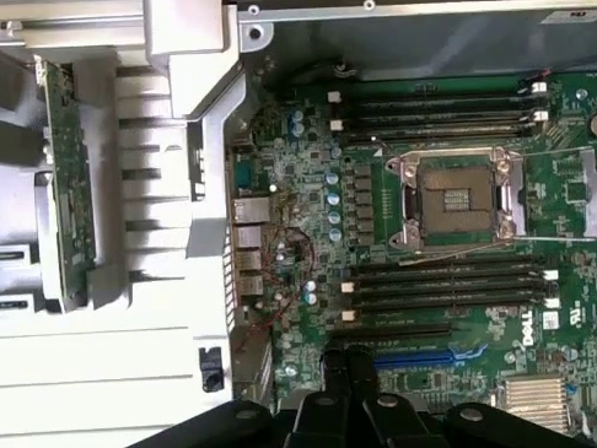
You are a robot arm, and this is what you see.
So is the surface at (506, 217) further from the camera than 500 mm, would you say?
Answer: No.
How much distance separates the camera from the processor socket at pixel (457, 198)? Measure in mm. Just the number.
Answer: 355
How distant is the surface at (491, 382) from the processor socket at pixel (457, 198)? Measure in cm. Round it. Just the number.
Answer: 14
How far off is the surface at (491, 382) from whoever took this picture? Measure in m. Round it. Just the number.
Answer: 0.36
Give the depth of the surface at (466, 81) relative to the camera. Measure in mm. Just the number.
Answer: 351
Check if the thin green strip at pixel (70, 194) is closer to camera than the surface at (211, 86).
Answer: No.
